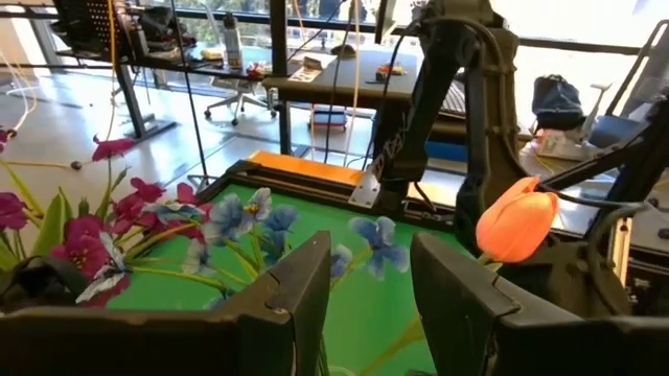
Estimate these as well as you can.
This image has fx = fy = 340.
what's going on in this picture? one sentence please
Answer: a gripper's two dark fingers reach over a green work surface with colorful flowers on it, with a black robot arm and a cluttered, sunlit workspace behind.
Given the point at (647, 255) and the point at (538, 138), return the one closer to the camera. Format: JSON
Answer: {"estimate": "point at (647, 255)"}
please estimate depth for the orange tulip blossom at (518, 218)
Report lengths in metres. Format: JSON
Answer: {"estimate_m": 0.17}
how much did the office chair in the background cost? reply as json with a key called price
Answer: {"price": "can't tell from the photo"}
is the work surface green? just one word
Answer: yes
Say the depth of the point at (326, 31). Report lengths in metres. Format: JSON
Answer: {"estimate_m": 3.15}
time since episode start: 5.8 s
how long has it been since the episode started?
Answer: 5.8 seconds
